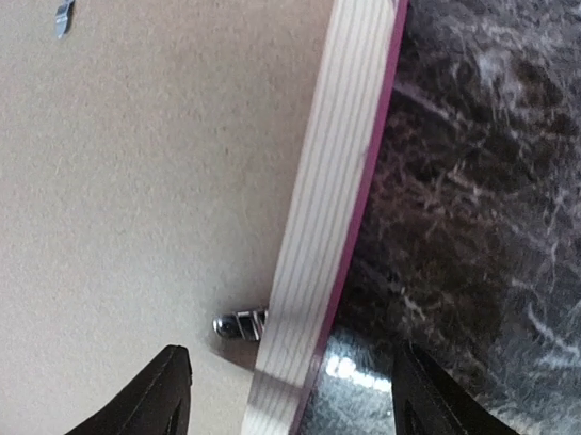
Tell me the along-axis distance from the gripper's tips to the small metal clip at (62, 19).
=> 7.4 centimetres
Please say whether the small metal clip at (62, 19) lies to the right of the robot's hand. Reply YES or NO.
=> NO
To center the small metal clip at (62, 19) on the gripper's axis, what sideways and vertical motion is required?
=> left by 9.5 centimetres, up by 9.5 centimetres
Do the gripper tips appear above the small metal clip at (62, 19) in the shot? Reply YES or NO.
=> NO
